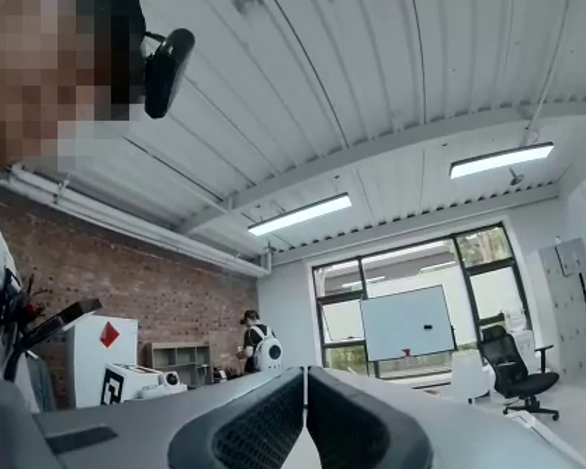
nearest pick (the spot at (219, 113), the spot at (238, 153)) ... The spot at (219, 113).
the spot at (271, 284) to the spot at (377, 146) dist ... 10.2 ft.
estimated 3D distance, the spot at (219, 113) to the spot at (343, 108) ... 3.1 ft.
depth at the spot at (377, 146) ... 5.8 ft.
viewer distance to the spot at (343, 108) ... 5.1 ft.
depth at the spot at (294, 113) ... 5.2 ft.
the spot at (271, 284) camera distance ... 13.3 ft.
